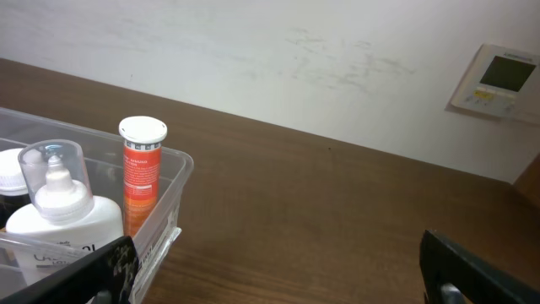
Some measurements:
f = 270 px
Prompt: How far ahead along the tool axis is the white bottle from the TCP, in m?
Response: 0.061

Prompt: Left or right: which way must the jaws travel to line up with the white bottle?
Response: left

